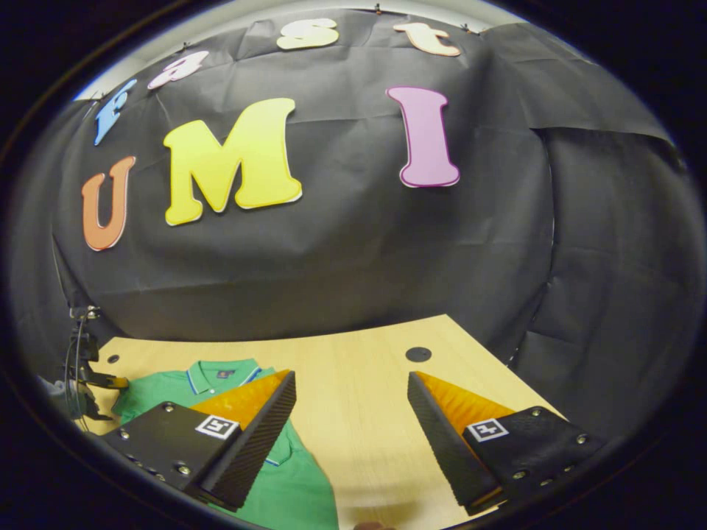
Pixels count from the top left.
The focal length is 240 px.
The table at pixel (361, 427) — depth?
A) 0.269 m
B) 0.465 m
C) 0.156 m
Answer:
A) 0.269 m
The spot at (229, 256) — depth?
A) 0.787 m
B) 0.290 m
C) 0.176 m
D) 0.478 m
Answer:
D) 0.478 m
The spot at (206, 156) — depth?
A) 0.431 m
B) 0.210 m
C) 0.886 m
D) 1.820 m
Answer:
A) 0.431 m
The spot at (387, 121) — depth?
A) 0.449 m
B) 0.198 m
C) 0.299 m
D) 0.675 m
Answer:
A) 0.449 m
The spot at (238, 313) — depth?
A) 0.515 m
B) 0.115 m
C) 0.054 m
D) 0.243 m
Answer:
A) 0.515 m
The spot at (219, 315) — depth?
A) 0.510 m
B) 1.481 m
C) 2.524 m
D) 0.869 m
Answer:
A) 0.510 m
